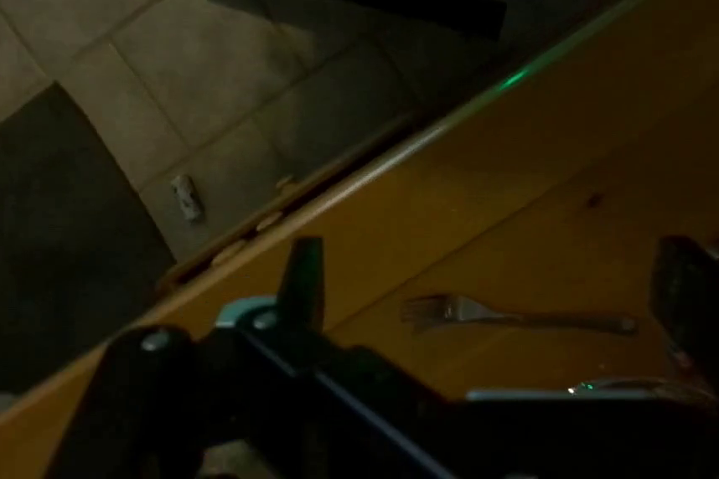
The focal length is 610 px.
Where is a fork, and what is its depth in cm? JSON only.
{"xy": [473, 310], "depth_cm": 46.2}
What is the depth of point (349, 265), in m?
0.465
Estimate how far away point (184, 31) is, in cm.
140.4
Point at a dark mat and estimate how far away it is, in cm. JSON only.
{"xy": [18, 235], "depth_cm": 144.1}
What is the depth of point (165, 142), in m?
1.438
